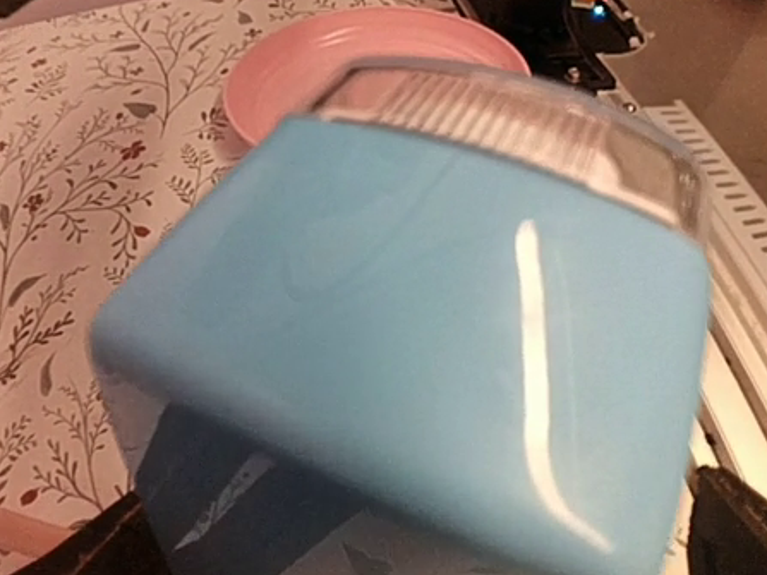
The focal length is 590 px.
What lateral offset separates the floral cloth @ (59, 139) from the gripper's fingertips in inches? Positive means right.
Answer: -11
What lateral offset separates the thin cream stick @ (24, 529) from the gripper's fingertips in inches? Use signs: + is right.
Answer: -5
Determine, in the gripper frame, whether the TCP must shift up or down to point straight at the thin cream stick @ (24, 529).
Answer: down
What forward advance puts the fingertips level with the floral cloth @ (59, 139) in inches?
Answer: 11
